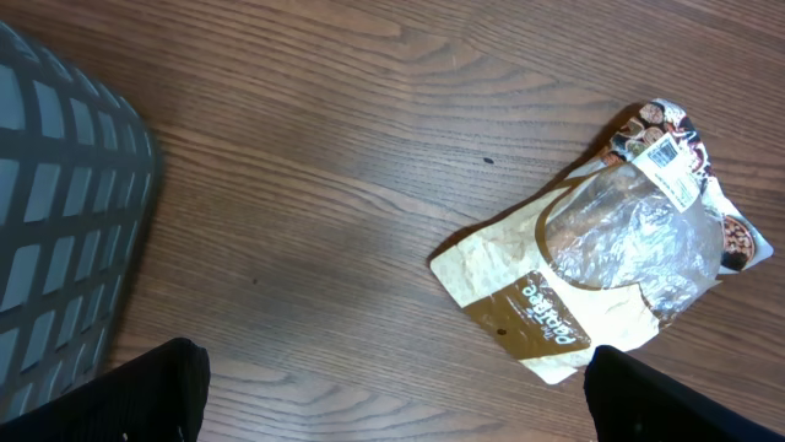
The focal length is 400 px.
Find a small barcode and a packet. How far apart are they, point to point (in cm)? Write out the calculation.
Small barcode: pixel (664, 154), depth ≈ 28.8 cm
Packet: pixel (579, 275), depth ≈ 27.9 cm
Offset in the image plane ≈ 11.0 cm
Depth offset = 28.8 - 27.9 = 0.9 cm
Distance = √(offset in the image plane² + depth offset²) = √(11.0² + 0.9²) = 11.0 cm
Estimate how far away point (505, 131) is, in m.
0.316
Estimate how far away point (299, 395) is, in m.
0.317
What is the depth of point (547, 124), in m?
0.319
